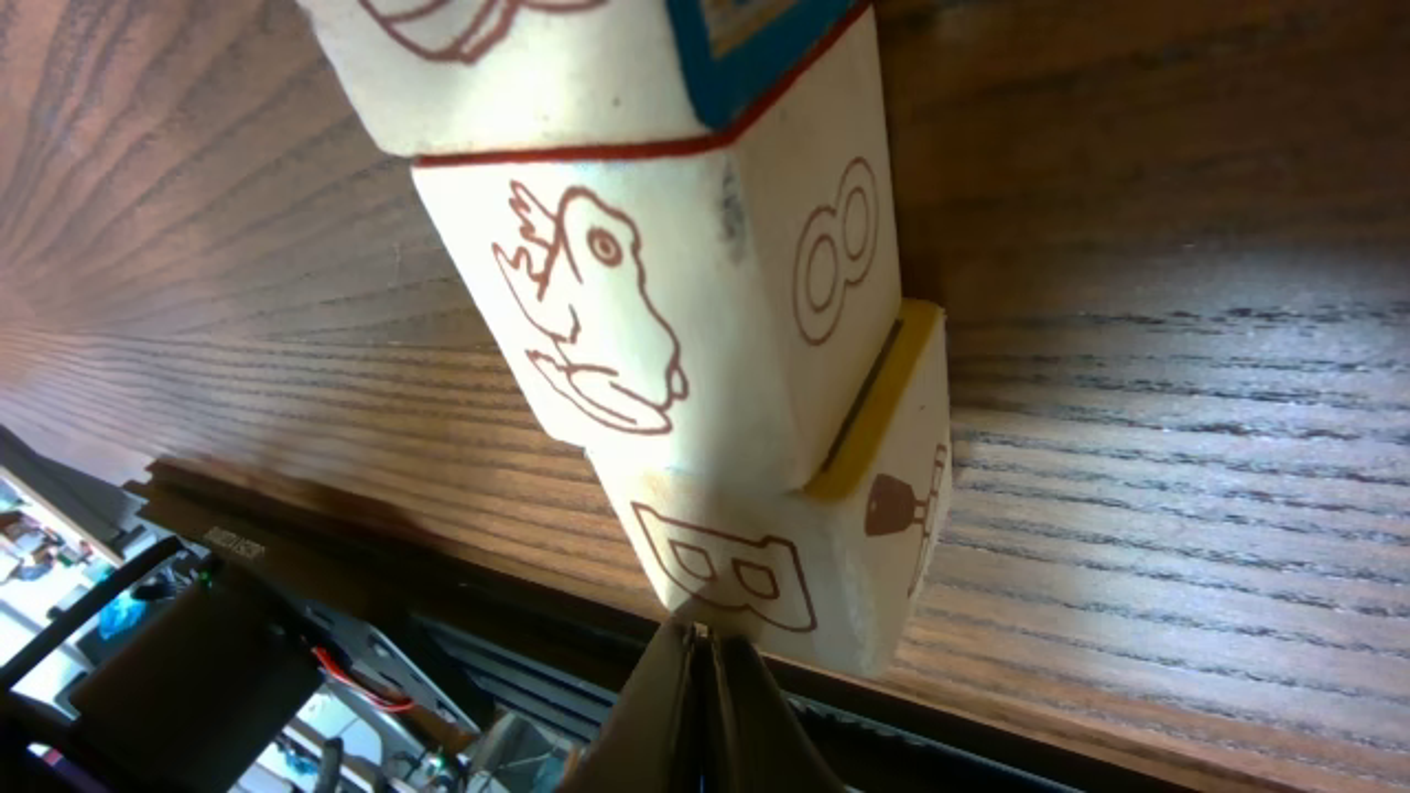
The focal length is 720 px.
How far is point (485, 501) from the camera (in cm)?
17.8
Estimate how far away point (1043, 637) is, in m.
0.11
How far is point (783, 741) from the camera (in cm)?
6.1
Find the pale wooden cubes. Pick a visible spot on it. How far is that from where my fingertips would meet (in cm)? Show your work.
Where the fingertips would meet: pixel (697, 655), depth ≈ 9.5 cm
Pale wooden cubes: pixel (659, 309), depth ≈ 5.2 cm
Forward = object depth - fingertip depth = 5.2 - 9.5 = -4.3 cm
Right of the fingertips ≈ -0.3 cm
Down from the fingertips ≈ -4.1 cm
Straight-line distance = √(forward² + right² + down²) = √((-4.3)² + (-0.3)² + (-4.1)²) = 5.9 cm
